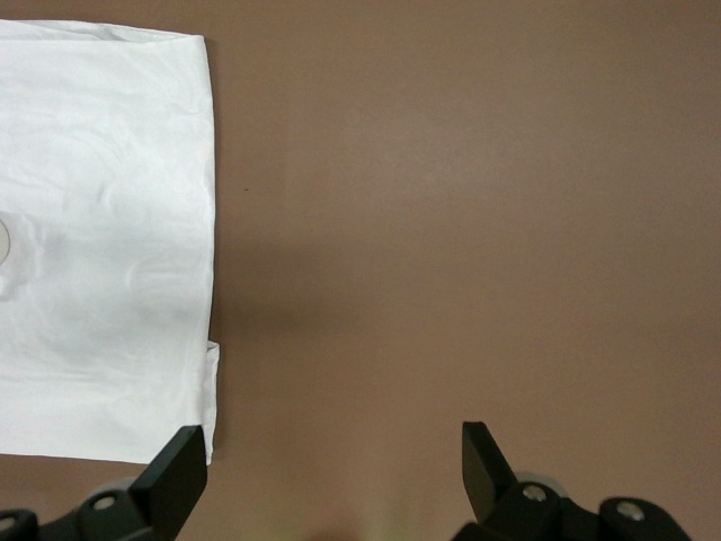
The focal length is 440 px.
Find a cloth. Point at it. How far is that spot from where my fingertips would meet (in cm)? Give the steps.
Where the fingertips would meet: at (334, 431), depth ≈ 16.4 cm
Cloth: at (108, 361), depth ≈ 62.3 cm
Forward = object depth - fingertip depth = 62.3 - 16.4 = 45.9 cm
Right of the fingertips ≈ -35.6 cm
Down from the fingertips ≈ 6.8 cm
Straight-line distance = √(forward² + right² + down²) = √(45.9² + (-35.6)² + 6.8²) = 58.5 cm
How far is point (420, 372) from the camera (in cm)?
65.1
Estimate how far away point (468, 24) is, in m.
0.571
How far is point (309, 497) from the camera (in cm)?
68.5
